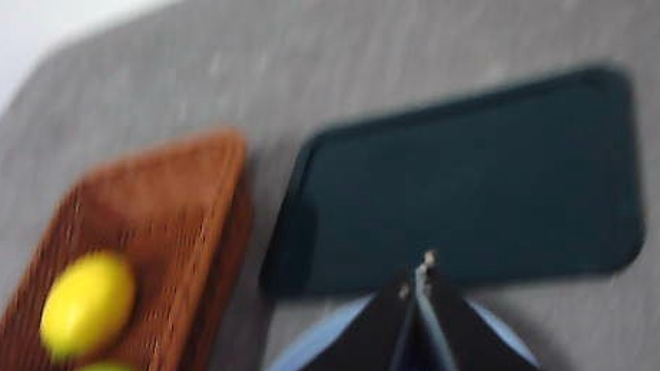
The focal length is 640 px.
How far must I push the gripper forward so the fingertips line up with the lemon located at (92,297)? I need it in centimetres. Around 29.9 centimetres to go.
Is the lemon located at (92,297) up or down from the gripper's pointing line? To aim directly at the lemon located at (92,297), the end effector must shift, in its own frame, down.
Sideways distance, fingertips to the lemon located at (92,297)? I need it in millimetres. Roughly 236 millimetres to the left for the lemon located at (92,297).
